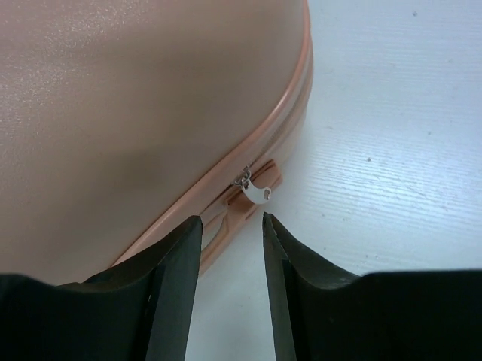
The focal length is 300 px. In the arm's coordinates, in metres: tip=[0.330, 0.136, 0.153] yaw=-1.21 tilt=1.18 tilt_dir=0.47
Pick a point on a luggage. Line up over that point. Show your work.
Luggage: pixel (135, 98)
Spot straight below the gripper: (274, 243)
Error right in the picture ≈ -0.031 m
Error up in the picture ≈ 0.050 m
Picture right, in the arm's axes = (cos(yaw), sin(yaw)) = (cos(-1.21), sin(-1.21)) = (0.353, -0.936)
Picture up, in the arm's axes = (-sin(yaw), cos(yaw)) = (0.936, 0.353)
Move = error right · picture right + error up · picture up = -0.031 · (0.353, -0.936) + 0.050 · (0.936, 0.353) = (0.036, 0.047) m
Goal = tip + move = (0.330, 0.136) + (0.036, 0.047) = (0.366, 0.183) m
Distance to move = √(0.036² + 0.047²) = 0.059 m
Lined up already (within 0.02 m)? 0.059 ≥ 0.02, so no
